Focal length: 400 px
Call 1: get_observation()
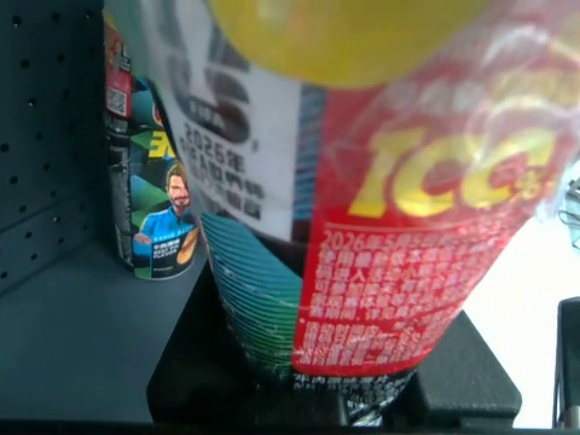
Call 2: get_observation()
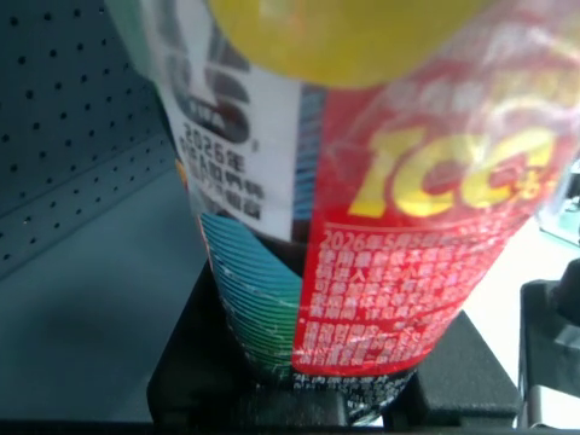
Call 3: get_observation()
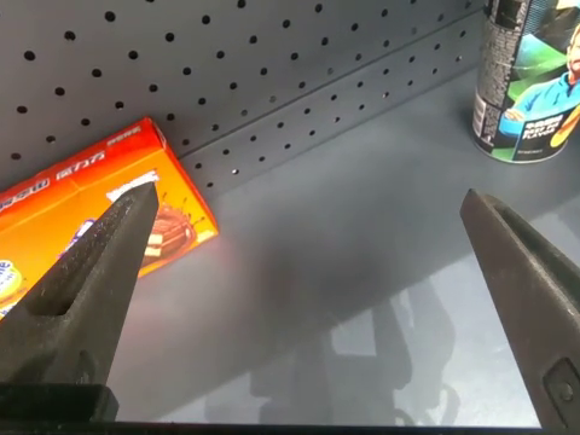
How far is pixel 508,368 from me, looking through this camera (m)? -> 0.225
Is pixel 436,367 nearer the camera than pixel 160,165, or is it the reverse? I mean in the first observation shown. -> pixel 436,367
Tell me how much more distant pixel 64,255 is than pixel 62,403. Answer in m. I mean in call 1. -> 0.085
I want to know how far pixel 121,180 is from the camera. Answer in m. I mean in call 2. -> 0.399
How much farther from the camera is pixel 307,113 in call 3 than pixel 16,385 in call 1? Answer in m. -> 0.072
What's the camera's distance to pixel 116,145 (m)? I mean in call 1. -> 0.261
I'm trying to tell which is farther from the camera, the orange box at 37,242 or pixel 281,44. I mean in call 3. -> pixel 281,44
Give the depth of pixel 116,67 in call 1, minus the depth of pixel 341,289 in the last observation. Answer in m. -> -0.038
